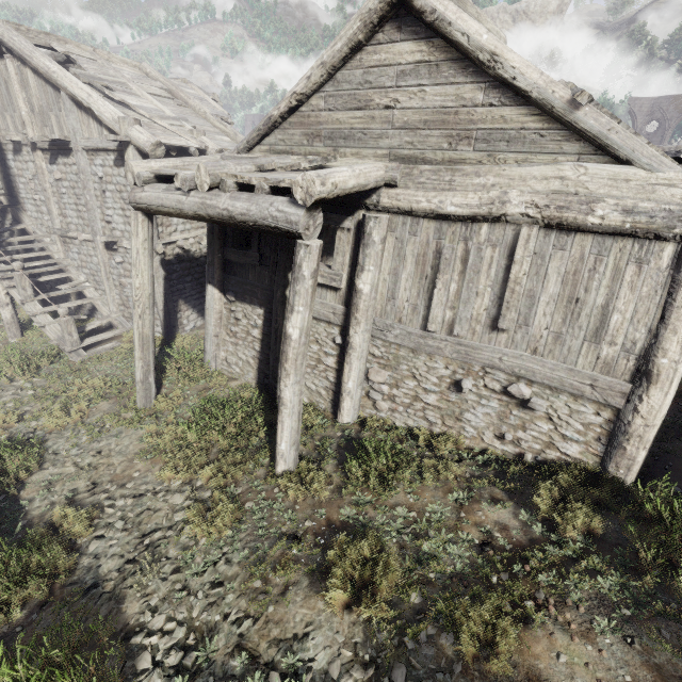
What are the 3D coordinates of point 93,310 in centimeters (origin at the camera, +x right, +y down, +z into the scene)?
(-984, -121, 1354)

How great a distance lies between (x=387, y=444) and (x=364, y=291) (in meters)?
3.08

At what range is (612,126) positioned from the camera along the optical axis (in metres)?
4.56

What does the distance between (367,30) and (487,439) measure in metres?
7.43

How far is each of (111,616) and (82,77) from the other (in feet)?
47.6

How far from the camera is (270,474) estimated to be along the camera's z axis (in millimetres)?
6480

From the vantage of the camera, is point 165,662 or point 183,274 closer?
point 165,662

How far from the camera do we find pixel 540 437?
5.97 metres

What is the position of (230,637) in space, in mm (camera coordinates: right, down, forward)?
(-1316, 3542, 4070)

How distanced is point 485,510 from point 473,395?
6.60 feet

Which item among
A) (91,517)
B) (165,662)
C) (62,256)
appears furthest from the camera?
(62,256)

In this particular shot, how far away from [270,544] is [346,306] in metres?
4.63

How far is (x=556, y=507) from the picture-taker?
4.79m

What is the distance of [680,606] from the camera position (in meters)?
3.66

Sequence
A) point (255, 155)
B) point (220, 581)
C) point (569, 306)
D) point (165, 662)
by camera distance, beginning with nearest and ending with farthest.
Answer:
point (165, 662) < point (220, 581) < point (569, 306) < point (255, 155)

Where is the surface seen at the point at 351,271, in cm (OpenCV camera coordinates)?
(21, -148, 721)

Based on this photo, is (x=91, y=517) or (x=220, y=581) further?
(x=91, y=517)

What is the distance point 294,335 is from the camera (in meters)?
5.47

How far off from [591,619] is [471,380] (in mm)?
3547

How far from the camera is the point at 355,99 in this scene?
6.26m

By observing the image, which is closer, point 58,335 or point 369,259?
point 369,259

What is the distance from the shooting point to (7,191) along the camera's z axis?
13.1 m

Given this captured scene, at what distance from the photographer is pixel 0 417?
8.51 meters
